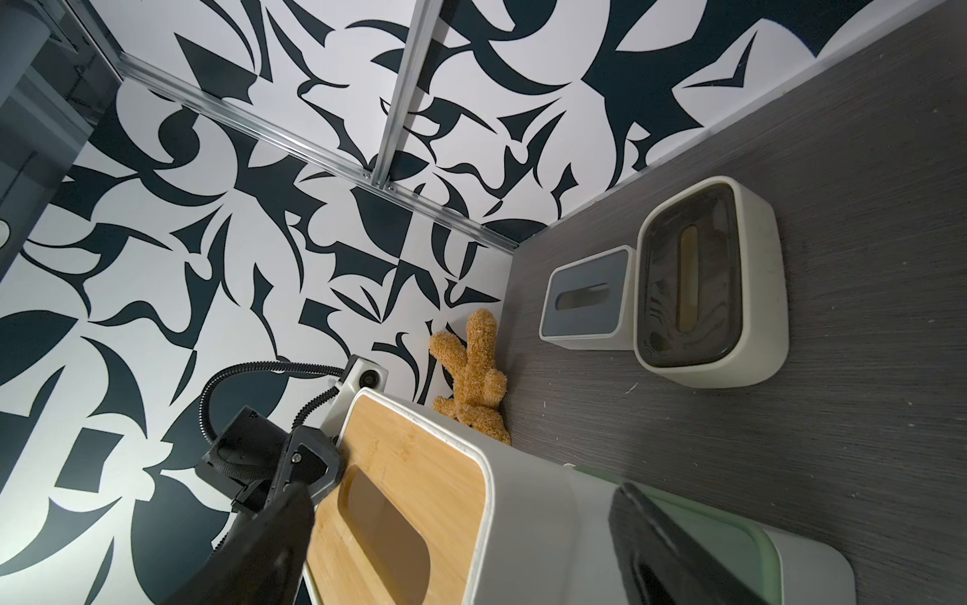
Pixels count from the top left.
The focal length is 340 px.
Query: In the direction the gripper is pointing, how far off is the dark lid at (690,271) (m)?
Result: Roughly 0.275 metres
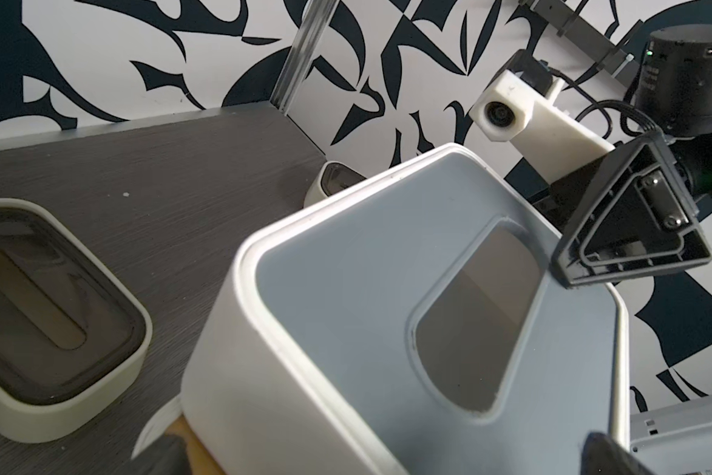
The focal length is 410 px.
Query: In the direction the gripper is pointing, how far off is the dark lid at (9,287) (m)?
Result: Roughly 0.222 metres
